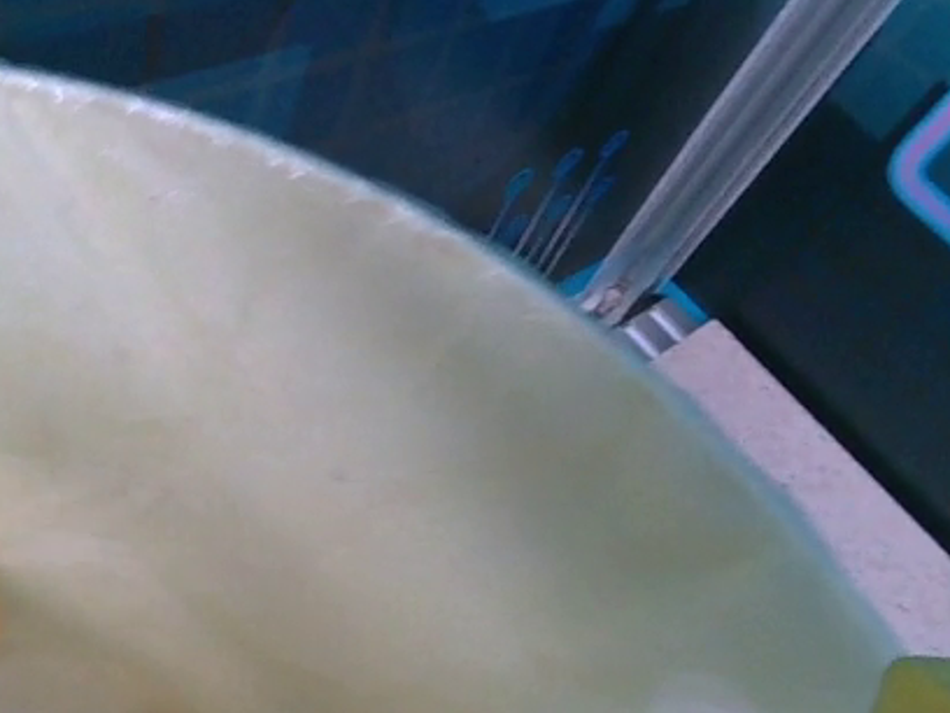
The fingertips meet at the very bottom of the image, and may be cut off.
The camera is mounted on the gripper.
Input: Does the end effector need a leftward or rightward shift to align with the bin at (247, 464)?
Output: left
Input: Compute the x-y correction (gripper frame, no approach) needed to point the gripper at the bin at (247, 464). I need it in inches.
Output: left: 1.4 inches, down: 1.1 inches
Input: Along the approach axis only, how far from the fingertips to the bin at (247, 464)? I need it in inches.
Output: about 3.4 inches
